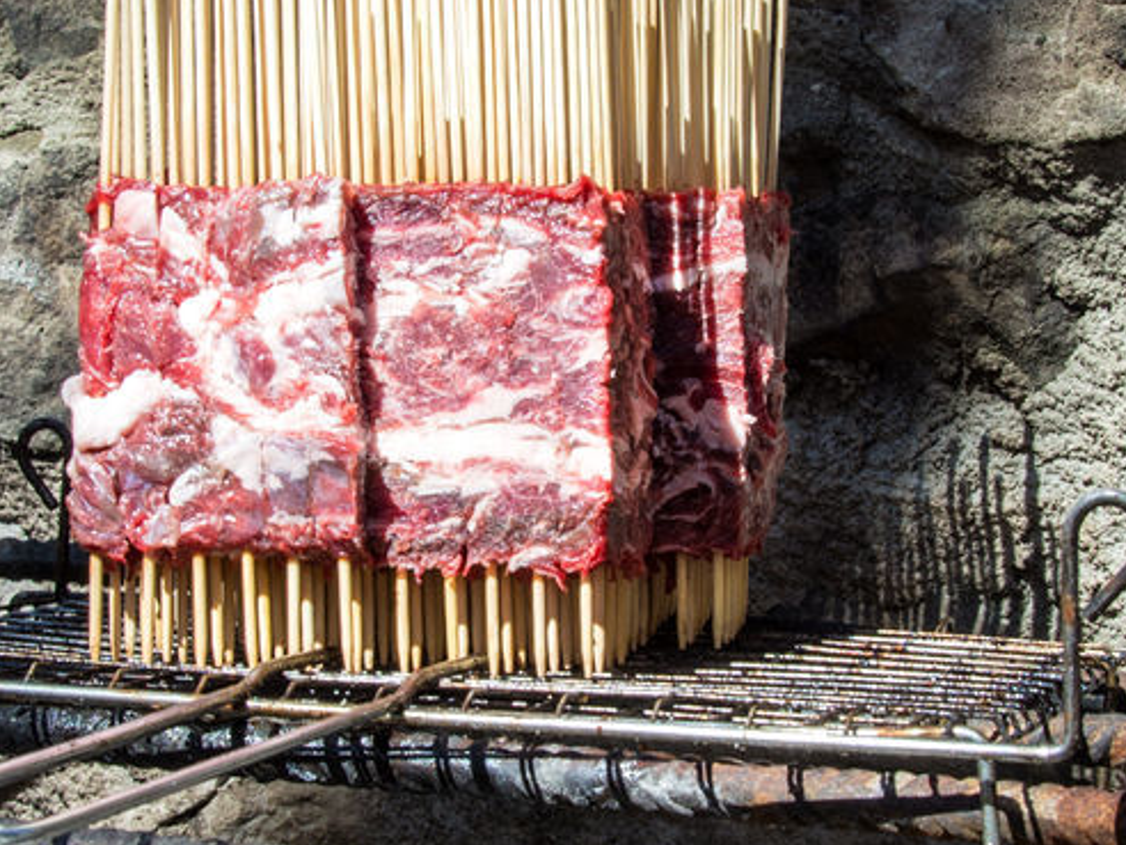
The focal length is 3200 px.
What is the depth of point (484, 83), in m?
0.915
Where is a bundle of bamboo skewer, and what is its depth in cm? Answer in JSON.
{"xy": [435, 88], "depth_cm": 91.5}
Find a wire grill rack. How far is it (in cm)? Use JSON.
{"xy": [513, 704], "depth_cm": 91.1}
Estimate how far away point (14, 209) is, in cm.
109.1
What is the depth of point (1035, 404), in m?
1.049
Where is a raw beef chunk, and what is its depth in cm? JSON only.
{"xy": [506, 378], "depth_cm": 90.9}
